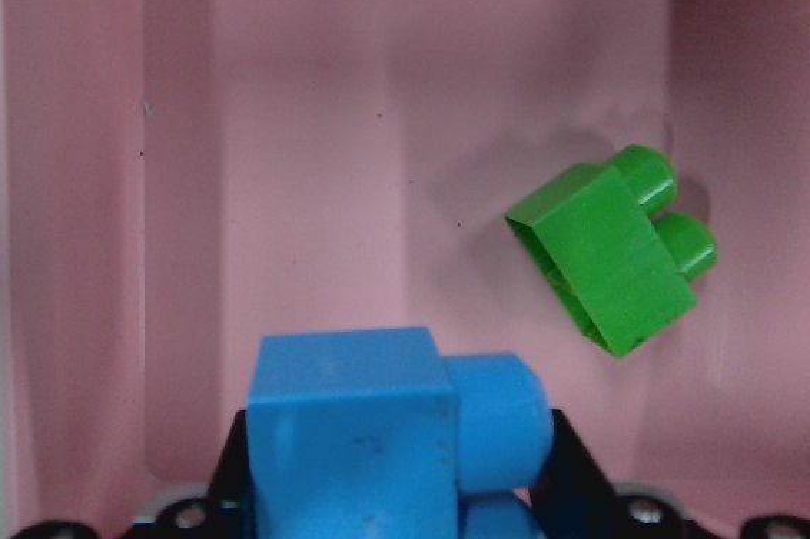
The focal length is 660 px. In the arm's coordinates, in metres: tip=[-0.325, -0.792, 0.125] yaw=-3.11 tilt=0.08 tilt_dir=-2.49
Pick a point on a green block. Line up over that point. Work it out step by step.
Green block: pixel (620, 268)
Going straight down, the gripper lands at: (407, 436)
Gap right in the image ≈ 0.090 m
Gap up in the image ≈ 0.025 m
Image right, in the arm's axes = (cos(yaw), sin(yaw)) = (cos(-3.11), sin(-3.11)) = (-1.000, -0.032)
Image up, in the arm's axes = (-sin(yaw), cos(yaw)) = (0.032, -1.000)
Move = gap right × image right + gap up × image up = 0.090 × (-1.000, -0.032) + 0.025 × (0.032, -1.000) = (-0.089, -0.028) m
Target = tip + move = (-0.325, -0.792) + (-0.089, -0.028) = (-0.414, -0.820) m
Distance to move = √((-0.089)² + (-0.028)²) = 0.093 m
Lined up to begin with (within 0.02 m)? 0.093 ≥ 0.02, so no
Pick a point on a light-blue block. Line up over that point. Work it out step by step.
Light-blue block: pixel (349, 409)
Going straight down, the gripper lands at: (407, 436)
Gap right in the image ≈ -0.014 m
Gap up in the image ≈ 0.020 m
Image right, in the arm's axes = (cos(yaw), sin(yaw)) = (cos(-3.11), sin(-3.11)) = (-1.000, -0.032)
Image up, in the arm's axes = (-sin(yaw), cos(yaw)) = (0.032, -1.000)
Move = gap right × image right + gap up × image up = -0.014 × (-1.000, -0.032) + 0.020 × (0.032, -1.000) = (0.015, -0.020) m
Target = tip + move = (-0.325, -0.792) + (0.015, -0.020) = (-0.310, -0.812) m
Distance to move = √(0.015² + (-0.020)²) = 0.025 m
Lined up to begin with (within 0.02 m)? 0.025 ≥ 0.02, so no
